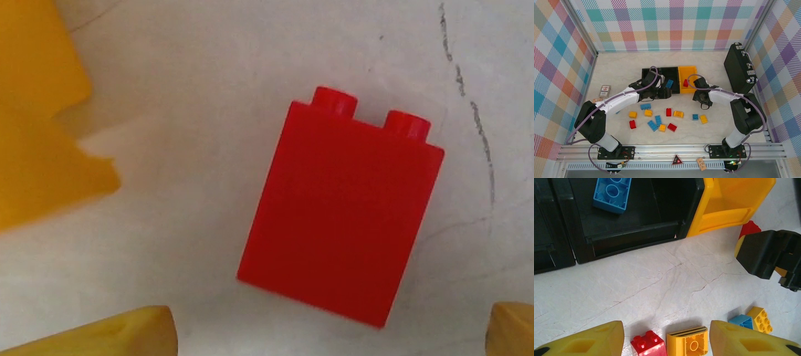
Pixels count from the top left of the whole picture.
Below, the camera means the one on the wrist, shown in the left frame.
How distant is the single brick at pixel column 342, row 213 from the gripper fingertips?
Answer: 1.0in away.
